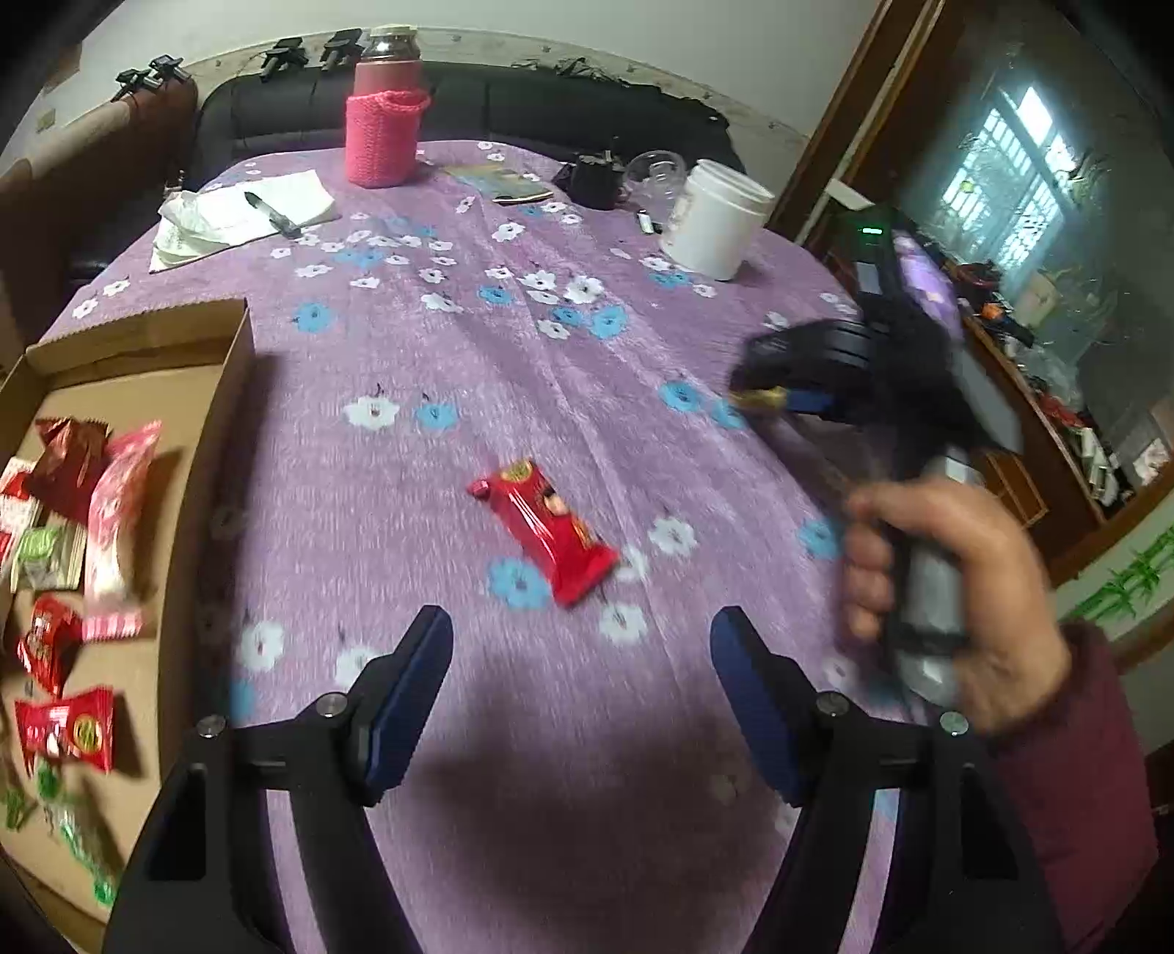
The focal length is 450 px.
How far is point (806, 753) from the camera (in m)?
0.064
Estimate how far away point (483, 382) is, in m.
0.229
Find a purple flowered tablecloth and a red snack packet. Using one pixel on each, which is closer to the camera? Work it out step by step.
Purple flowered tablecloth: at (456, 352), depth ≈ 23.4 cm
Red snack packet: at (547, 539), depth ≈ 17.6 cm
Depths: 17.6 < 23.4
Closer: red snack packet
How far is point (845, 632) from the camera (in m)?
0.205
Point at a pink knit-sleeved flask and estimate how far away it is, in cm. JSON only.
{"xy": [386, 132], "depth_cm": 30.2}
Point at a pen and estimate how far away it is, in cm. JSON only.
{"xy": [271, 214], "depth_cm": 27.8}
